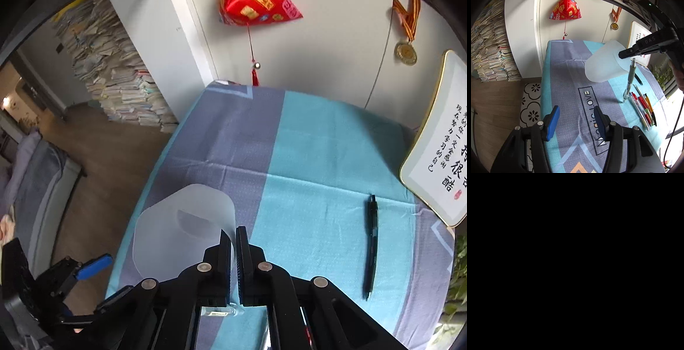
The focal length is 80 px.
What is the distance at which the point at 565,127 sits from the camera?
143 mm

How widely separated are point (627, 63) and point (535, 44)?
0.58 m

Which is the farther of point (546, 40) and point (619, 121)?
point (546, 40)

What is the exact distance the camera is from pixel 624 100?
19.2cm

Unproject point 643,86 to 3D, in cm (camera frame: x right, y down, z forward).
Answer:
(27.2, -0.1, 26.0)

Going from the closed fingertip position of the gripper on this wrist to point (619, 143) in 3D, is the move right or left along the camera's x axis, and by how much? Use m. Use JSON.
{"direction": "right", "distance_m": 0.034}

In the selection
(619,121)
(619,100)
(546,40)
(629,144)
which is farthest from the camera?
(546,40)

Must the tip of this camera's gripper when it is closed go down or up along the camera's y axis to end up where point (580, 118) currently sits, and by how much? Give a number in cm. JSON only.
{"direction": "down", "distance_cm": 3.1}

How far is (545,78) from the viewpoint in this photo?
0.674ft

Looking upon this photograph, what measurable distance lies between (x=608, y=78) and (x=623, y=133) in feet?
0.45

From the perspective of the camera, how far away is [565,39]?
37.0 centimetres

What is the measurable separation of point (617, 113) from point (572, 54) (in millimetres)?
248

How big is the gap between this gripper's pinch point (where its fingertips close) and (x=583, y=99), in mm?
59

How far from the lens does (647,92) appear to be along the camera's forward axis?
24.5cm

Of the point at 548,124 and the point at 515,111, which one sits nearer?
the point at 548,124

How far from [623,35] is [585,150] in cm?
84.7

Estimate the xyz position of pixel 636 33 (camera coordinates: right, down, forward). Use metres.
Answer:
(0.319, -0.292, 0.288)

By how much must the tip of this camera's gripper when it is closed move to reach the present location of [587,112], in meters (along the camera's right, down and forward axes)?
(0.021, 0.021, 0.040)

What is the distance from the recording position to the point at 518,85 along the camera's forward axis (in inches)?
29.09

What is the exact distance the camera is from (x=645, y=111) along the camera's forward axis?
18.2 centimetres

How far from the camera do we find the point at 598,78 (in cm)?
19.1

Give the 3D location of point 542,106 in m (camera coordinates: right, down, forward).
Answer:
(-0.076, 0.042, 0.162)

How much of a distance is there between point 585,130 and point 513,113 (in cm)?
75.7

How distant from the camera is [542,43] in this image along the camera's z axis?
1.783 ft

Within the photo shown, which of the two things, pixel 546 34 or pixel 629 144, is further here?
pixel 546 34

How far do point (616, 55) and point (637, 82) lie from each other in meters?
0.20

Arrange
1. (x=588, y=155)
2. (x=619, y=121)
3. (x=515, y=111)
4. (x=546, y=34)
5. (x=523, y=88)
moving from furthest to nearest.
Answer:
(x=523, y=88) → (x=515, y=111) → (x=546, y=34) → (x=619, y=121) → (x=588, y=155)
